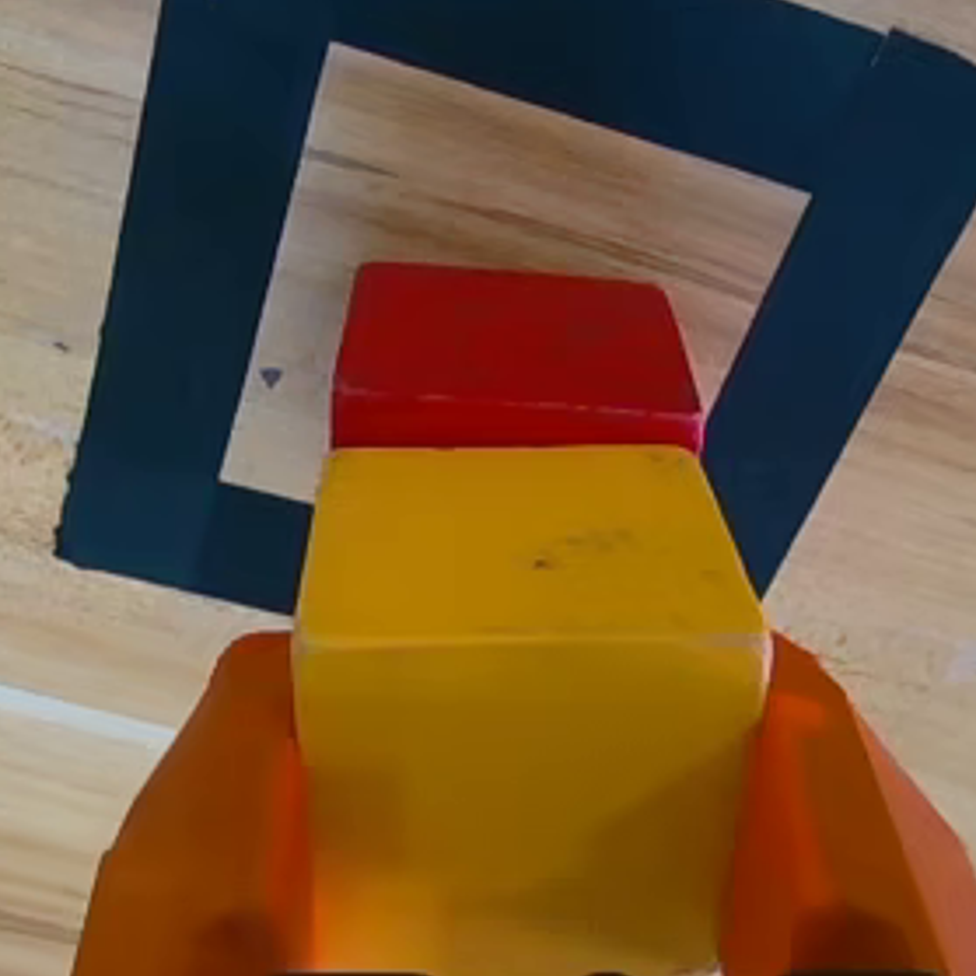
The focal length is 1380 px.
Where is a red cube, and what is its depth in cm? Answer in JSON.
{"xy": [512, 365], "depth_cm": 14.9}
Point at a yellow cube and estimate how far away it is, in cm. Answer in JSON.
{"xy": [526, 645], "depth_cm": 11.6}
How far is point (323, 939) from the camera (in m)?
0.13
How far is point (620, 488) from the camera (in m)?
0.14
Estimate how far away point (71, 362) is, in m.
0.19
